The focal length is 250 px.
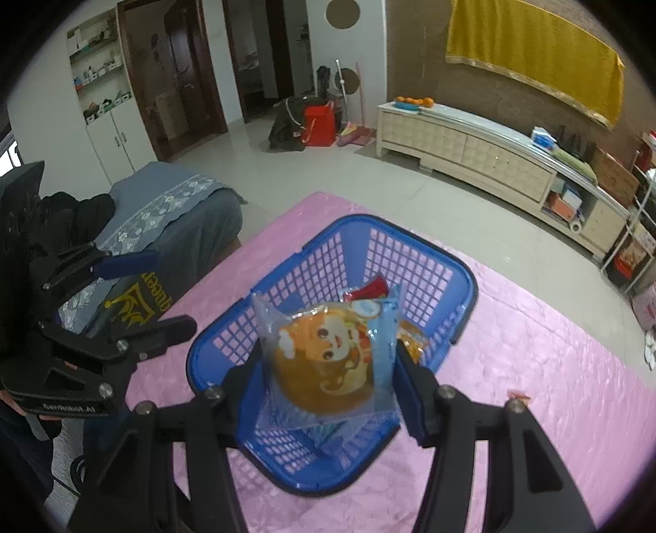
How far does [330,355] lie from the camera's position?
0.10m

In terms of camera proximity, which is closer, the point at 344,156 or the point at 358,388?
the point at 358,388

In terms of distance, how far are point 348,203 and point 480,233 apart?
35.00 inches

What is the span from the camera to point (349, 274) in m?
0.35

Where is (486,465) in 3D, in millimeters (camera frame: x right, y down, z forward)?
(197, 232, 203)

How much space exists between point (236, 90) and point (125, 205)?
2.29 m

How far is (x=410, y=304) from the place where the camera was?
32.4 centimetres

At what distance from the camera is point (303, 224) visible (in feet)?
1.60

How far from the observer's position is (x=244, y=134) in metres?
2.12

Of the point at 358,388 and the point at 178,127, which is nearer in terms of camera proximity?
the point at 358,388

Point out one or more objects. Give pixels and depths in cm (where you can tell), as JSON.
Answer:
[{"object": "small reddish scrap", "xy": [518, 395]}, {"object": "blue basket", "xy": [463, 282], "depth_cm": 23.4}, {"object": "bun packet", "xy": [328, 352], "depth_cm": 9.7}]

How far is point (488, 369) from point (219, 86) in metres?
2.96

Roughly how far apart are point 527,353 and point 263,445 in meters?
0.38

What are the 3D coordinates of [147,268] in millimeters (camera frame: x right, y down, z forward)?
(-146, -9, 164)

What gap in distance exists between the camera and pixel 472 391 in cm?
26.9

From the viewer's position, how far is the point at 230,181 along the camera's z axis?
1.52 meters

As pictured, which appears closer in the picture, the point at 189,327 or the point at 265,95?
the point at 189,327

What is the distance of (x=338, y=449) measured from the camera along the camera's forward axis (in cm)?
22.0
